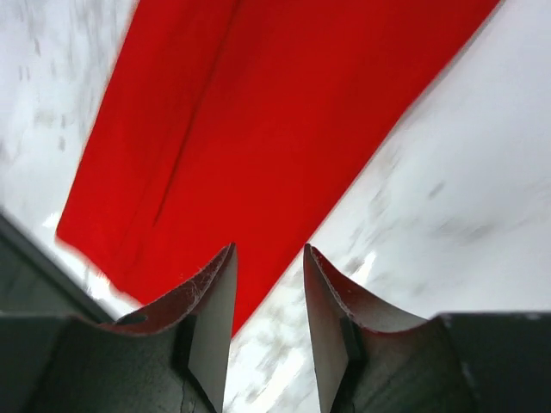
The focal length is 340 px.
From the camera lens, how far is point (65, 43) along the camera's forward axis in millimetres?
345

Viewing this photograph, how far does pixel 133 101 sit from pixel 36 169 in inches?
6.77

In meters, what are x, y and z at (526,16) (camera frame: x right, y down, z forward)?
(0.156, -0.118, 0.206)

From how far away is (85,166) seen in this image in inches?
14.25

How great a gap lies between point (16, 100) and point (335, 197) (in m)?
0.384

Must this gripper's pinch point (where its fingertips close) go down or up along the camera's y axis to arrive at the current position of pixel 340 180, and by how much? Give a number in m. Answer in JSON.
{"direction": "up", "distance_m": 0.042}

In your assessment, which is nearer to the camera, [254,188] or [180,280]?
[254,188]

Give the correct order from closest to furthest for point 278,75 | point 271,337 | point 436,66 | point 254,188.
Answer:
point 436,66, point 278,75, point 254,188, point 271,337

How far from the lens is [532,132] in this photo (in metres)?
0.216

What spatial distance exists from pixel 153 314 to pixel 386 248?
0.219 m

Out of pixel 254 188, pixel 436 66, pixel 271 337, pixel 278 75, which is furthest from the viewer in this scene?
pixel 271 337

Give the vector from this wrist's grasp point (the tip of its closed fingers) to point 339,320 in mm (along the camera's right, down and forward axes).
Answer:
(16, 4, -74)

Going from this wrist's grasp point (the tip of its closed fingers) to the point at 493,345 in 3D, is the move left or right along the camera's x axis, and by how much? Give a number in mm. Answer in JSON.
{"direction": "right", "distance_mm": 23}

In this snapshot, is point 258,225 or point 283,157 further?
point 258,225

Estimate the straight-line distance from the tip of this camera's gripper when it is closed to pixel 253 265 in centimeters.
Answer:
16.2

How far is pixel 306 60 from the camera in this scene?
252 mm

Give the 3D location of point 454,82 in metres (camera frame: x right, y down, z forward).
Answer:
(0.122, -0.085, 0.226)

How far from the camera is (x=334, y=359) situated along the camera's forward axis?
8.0 cm

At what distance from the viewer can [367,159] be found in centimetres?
25.6

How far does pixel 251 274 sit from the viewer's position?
310 millimetres

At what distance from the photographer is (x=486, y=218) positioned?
0.234 metres

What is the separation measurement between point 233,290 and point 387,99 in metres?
0.179

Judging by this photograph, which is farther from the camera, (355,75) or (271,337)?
(271,337)

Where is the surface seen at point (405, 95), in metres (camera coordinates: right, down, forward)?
(0.092, -0.079, 0.236)

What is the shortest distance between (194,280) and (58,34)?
1.224ft

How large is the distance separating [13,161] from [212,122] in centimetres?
29.0

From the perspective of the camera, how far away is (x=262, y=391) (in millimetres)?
331
